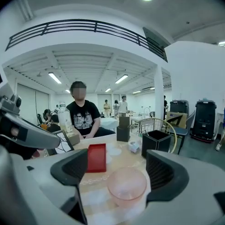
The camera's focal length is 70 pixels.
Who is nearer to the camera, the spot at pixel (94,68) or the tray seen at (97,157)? The tray seen at (97,157) is in front.
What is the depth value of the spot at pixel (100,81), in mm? Estimated at 3542 mm.
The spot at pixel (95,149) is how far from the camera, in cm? The spot at pixel (95,149) sits about 36.3 cm away.
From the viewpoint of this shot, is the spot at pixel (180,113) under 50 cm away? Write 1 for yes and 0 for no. 0
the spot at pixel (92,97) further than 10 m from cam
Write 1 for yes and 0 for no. 0
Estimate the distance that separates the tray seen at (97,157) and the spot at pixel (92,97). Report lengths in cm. That's roughly 496.4 cm.
